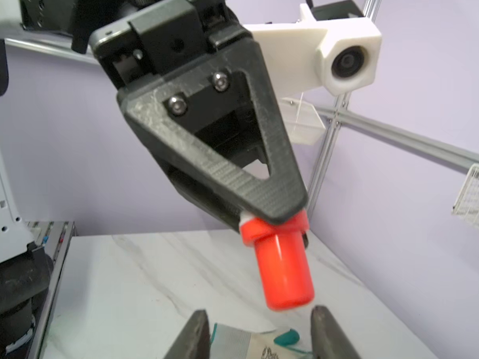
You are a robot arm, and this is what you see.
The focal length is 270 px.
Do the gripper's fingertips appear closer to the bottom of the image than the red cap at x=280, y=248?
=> yes
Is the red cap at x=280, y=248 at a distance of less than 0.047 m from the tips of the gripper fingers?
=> yes
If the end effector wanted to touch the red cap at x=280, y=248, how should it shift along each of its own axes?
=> right by 0.007 m, then up by 0.024 m, then forward by 0.009 m
